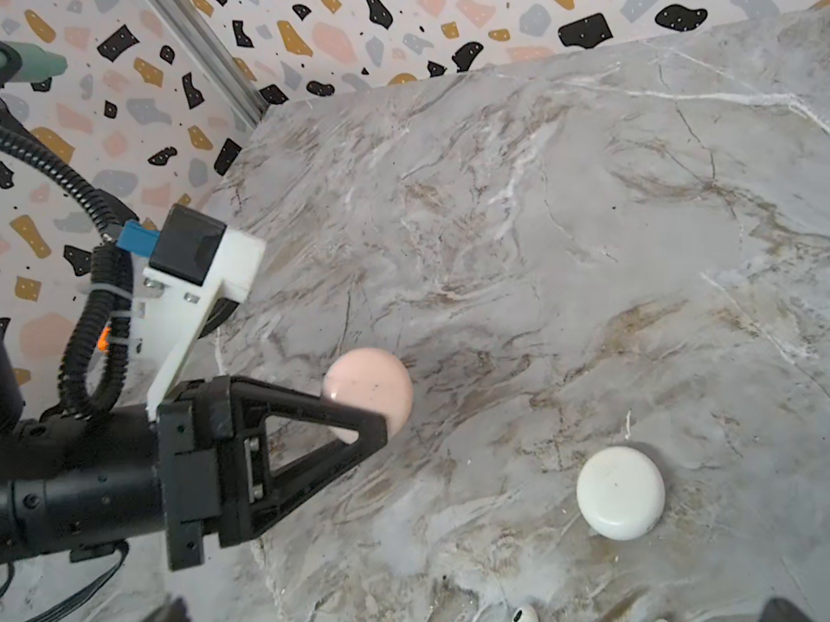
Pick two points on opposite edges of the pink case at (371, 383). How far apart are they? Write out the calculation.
Real size ≈ 4.8 cm
Endpoints: (336, 361), (411, 408)
Apparent size = √((411 − 336)² + (408 − 361)²) = 89 px
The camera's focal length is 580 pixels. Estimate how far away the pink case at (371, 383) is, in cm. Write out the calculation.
Depth = focal length × real size / apparent size = 580 × 4.8 / 89 = 31.3 cm
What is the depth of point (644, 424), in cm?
36.9
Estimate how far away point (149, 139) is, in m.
0.790
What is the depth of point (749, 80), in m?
0.500
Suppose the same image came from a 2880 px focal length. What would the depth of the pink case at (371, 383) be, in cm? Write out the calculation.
Depth = focal length × real size / apparent size = 2880 × 4.8 / 89 = 155.3 cm
